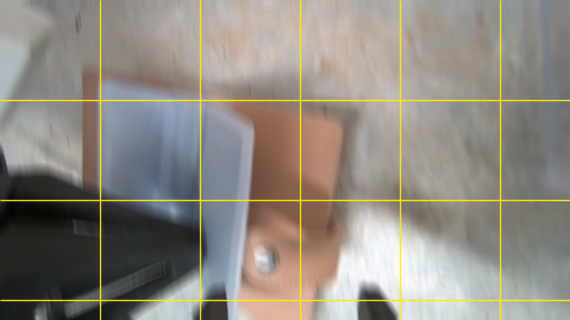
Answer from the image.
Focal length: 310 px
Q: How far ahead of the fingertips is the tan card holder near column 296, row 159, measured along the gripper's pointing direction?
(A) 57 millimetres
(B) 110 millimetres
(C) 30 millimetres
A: A
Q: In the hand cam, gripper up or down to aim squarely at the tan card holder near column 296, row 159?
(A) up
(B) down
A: A
